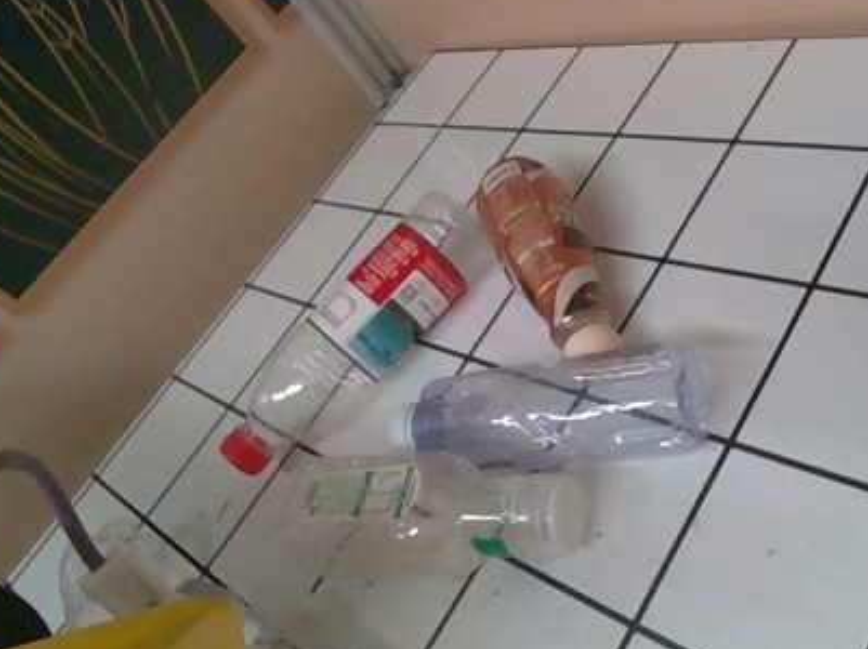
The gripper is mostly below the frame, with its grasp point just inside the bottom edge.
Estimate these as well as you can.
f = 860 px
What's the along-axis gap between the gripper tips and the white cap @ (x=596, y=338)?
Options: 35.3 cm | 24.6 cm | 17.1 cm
35.3 cm
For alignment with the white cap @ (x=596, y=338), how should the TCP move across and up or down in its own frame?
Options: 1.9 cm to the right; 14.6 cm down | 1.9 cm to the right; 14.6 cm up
1.9 cm to the right; 14.6 cm down
